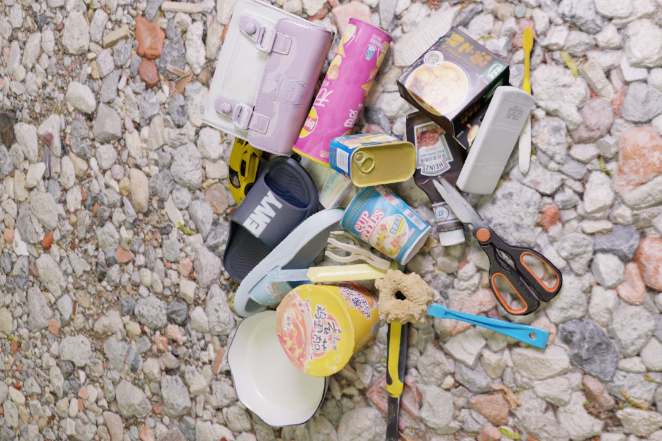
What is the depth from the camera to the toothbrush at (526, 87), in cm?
75.3
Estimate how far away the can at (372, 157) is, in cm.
79.9
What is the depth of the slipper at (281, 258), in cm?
90.0
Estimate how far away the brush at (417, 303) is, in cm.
80.0
